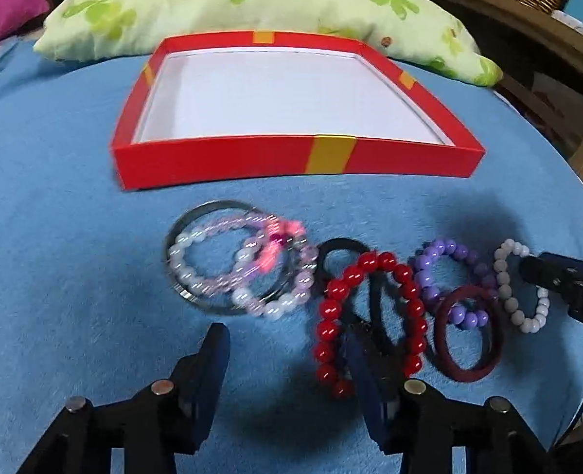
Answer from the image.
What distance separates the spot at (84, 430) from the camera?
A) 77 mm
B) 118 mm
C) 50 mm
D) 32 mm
C) 50 mm
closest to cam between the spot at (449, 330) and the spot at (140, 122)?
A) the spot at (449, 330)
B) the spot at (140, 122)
A) the spot at (449, 330)
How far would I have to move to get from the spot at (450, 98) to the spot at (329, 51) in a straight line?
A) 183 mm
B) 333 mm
A) 183 mm
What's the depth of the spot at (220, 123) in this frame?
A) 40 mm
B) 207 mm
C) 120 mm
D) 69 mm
B) 207 mm
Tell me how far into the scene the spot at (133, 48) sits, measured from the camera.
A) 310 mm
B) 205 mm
A) 310 mm
